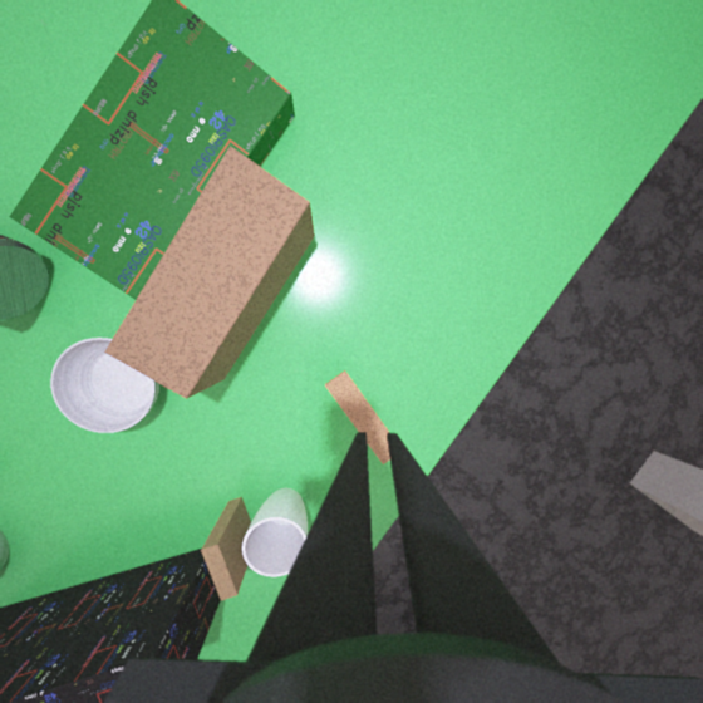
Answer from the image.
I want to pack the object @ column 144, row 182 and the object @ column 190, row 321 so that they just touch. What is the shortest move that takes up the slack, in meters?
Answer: 0.013
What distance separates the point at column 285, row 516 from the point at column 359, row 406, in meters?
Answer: 0.125
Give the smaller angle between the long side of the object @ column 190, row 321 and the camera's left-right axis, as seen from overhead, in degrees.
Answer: 57
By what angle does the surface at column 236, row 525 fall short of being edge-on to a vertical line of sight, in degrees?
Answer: 0
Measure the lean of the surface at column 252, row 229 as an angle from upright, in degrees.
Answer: 90
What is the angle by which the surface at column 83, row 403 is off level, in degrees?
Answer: 62
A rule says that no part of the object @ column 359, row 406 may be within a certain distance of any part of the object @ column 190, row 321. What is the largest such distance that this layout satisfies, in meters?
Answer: 0.093
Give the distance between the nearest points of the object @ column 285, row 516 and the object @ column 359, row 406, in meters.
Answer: 0.093
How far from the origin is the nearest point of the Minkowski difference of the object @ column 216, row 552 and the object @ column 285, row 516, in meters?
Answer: 0.013
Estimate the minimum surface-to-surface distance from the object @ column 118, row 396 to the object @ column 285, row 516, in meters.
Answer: 0.144
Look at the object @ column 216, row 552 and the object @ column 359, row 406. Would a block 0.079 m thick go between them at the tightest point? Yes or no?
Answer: Yes
